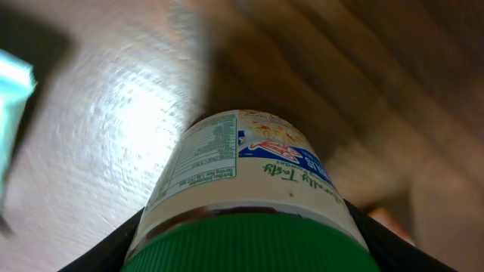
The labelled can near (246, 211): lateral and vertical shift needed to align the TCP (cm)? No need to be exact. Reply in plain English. Needs 0 centimeters right and 3 centimeters up to point at the labelled can near (246, 211).
